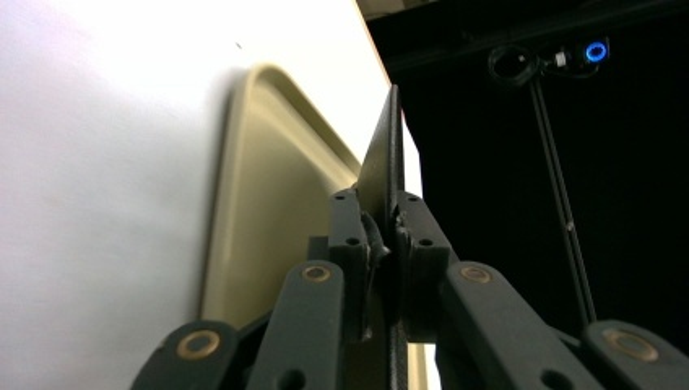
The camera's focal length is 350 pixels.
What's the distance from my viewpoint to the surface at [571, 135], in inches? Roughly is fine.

Roughly 47 inches.

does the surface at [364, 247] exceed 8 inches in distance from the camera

No

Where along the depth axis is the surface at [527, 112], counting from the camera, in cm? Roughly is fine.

122 centimetres from the camera.

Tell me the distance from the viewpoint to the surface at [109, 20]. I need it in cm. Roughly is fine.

Close to 11 centimetres.

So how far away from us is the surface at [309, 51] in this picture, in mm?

Roughly 267 millimetres from the viewpoint.

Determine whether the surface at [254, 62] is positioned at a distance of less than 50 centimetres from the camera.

Yes

